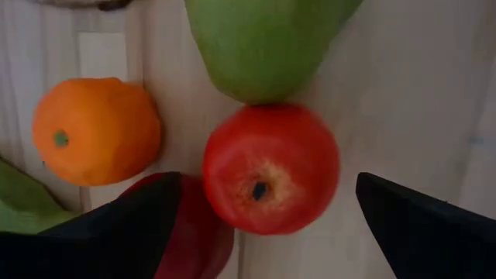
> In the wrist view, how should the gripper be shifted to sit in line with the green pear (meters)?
Correction is 0.005 meters left and 0.057 meters up.
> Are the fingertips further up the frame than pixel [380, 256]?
Yes.
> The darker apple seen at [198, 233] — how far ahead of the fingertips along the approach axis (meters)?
Estimated 0.012 meters.
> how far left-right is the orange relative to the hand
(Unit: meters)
Roughly 0.093 meters left for the orange.
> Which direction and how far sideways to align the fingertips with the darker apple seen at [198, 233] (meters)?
Roughly 0.038 meters left for the darker apple seen at [198, 233].
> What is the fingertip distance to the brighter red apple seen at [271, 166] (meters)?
It measures 0.009 meters.
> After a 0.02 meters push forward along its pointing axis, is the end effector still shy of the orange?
Yes
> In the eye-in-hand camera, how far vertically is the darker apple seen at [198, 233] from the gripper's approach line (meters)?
Offset is 0.036 meters down.
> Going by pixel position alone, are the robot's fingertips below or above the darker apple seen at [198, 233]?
In the camera image, the robot's fingertips are above the darker apple seen at [198, 233].
